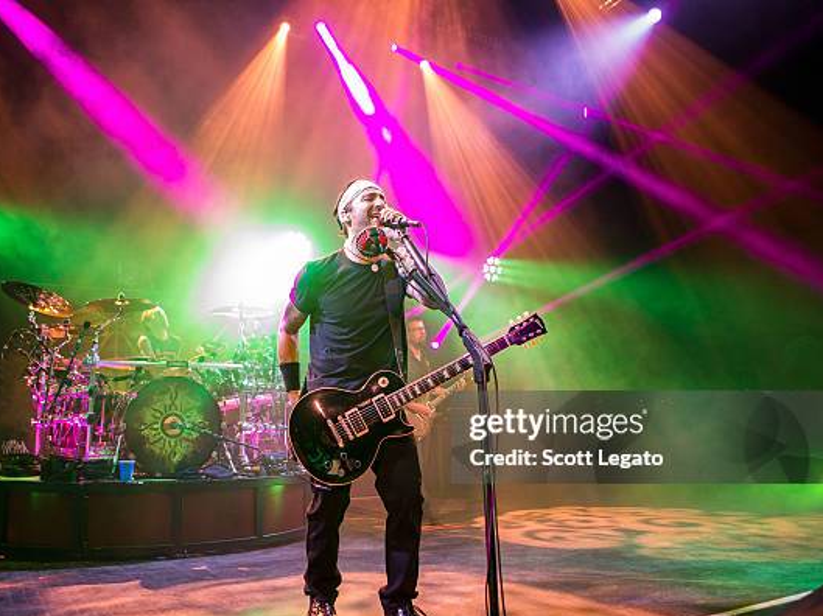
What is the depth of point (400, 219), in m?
2.848
